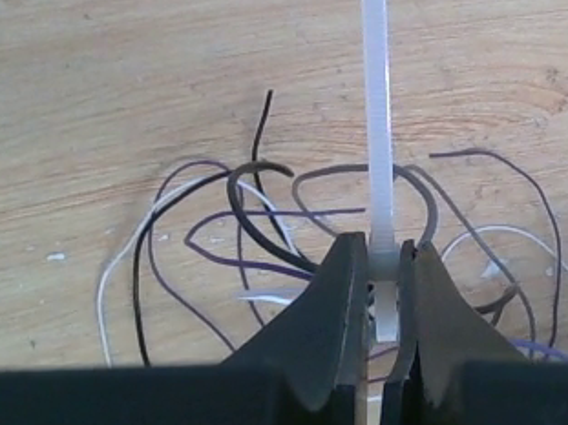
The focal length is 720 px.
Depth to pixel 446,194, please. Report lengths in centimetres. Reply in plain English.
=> 40.5 cm from the camera.
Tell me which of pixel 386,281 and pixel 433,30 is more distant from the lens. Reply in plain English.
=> pixel 433,30
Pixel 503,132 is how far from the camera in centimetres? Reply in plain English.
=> It's roughly 41.7 cm from the lens.
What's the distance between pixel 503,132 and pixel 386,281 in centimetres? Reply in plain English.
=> About 32.5 cm.
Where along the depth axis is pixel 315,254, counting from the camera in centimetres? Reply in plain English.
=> Somewhere near 39.0 cm.
